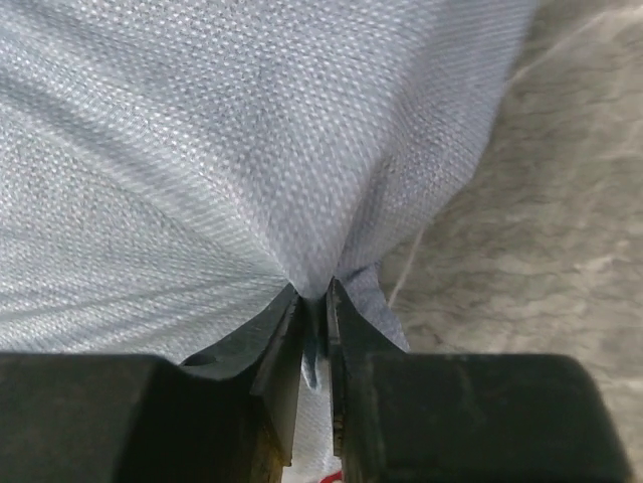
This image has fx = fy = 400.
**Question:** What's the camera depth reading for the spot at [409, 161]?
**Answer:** 14.0 centimeters.

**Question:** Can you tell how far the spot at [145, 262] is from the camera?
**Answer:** 14.6 centimeters.

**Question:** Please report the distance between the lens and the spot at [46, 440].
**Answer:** 3.0 centimeters.

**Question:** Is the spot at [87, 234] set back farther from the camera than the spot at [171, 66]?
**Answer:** Yes.

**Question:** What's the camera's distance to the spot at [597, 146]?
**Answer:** 20.4 centimeters.

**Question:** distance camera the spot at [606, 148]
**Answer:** 20.3 centimeters.

